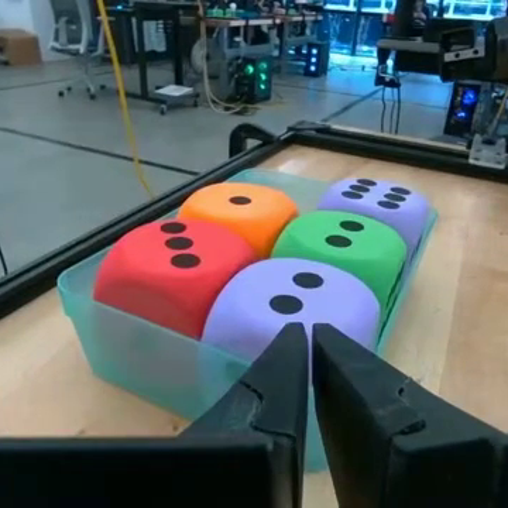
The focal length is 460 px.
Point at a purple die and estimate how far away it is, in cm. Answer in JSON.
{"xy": [380, 199], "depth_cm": 35.6}
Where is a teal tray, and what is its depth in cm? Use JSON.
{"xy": [179, 373], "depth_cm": 24.8}
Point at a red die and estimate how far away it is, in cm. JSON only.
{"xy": [170, 265], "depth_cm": 26.4}
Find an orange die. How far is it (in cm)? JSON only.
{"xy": [249, 206], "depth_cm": 33.9}
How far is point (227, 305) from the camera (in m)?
0.239
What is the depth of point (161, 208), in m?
0.492
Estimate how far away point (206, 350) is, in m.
0.227
